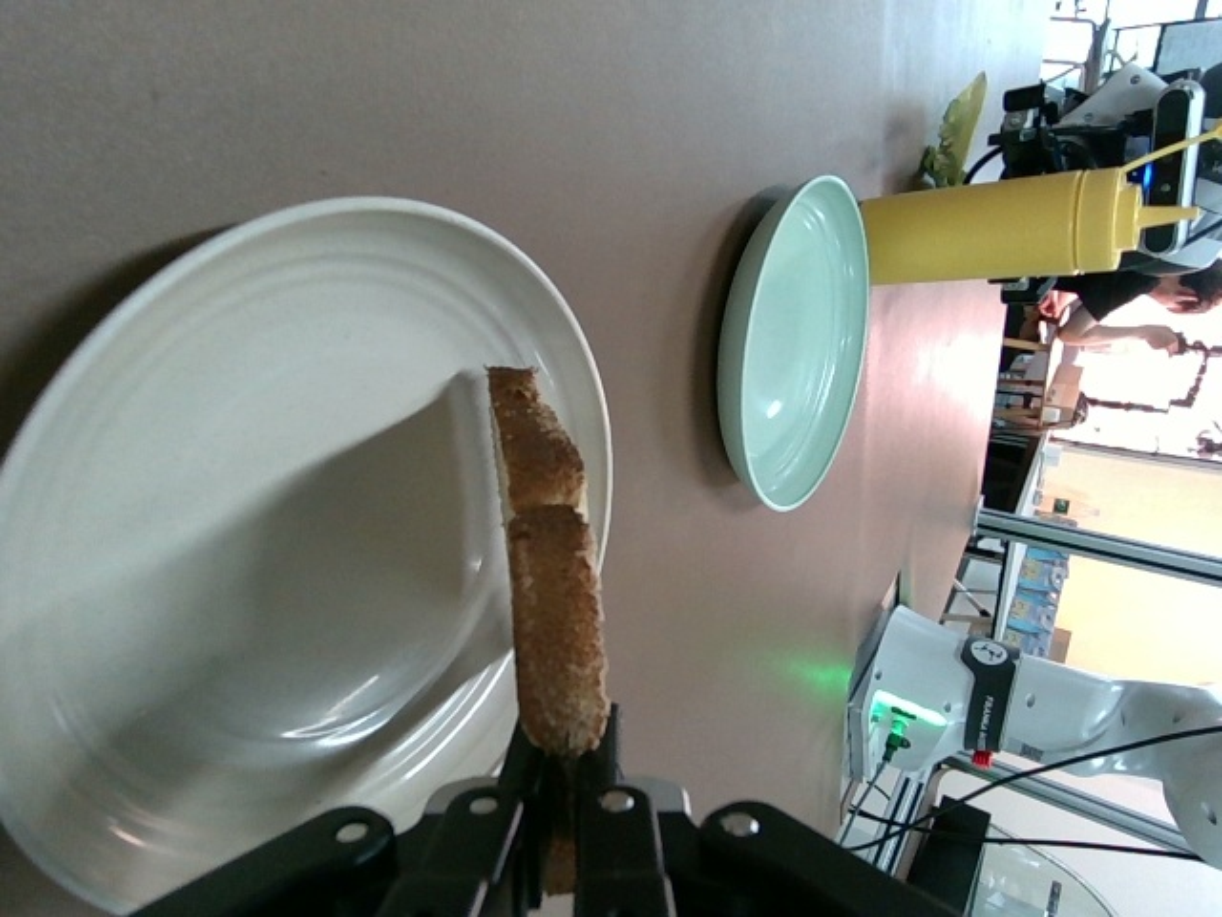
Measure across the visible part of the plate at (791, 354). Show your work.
Physical span ≈ 19.2 cm
Opposite edges: (769, 505), (816, 178)
Span in the image = √((816 − 769)² + (505 − 178)²) = 330 px
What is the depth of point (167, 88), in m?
0.16
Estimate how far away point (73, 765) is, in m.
0.16
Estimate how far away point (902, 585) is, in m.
0.96
